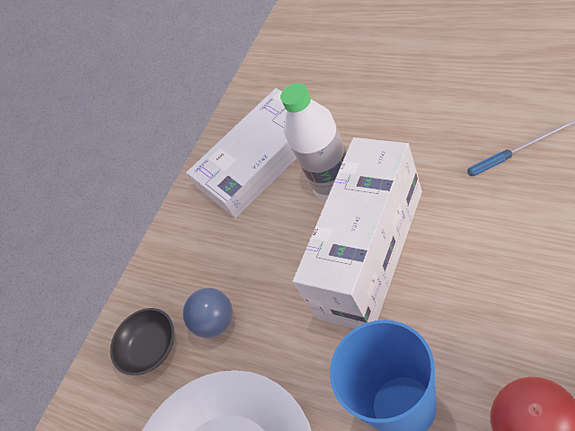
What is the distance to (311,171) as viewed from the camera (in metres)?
0.747

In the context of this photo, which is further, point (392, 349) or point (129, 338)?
point (129, 338)

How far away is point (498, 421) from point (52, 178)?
6.760 feet

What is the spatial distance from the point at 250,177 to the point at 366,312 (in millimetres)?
251

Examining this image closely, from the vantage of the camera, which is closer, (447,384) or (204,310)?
(447,384)

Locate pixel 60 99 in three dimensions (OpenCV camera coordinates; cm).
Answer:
(-90.4, -46.4, 255.5)

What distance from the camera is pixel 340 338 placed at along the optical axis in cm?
68.8

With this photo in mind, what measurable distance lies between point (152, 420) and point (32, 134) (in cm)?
205.8

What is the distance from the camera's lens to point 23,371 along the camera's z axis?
1864 mm

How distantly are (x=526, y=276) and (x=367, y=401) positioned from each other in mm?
210

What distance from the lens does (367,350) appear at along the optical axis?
0.595 metres

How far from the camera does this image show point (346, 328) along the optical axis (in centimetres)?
69.2

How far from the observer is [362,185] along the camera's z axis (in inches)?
26.49

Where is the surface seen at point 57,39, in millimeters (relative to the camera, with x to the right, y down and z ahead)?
(-1010, -770, 2811)

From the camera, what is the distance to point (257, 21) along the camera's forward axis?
2413mm

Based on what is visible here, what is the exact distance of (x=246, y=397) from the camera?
674 mm

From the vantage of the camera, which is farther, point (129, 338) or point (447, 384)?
point (129, 338)
